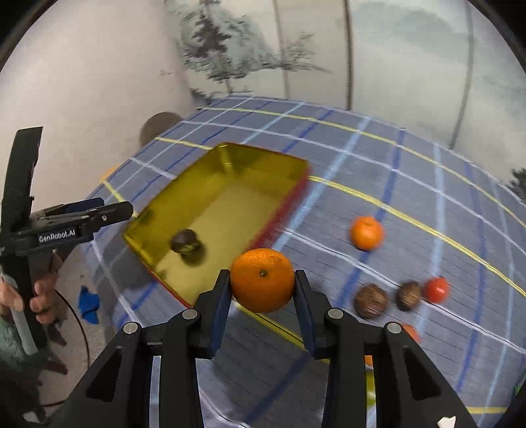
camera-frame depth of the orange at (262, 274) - 4 inches
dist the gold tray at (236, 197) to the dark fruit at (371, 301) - 9 inches
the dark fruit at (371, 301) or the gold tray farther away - the gold tray
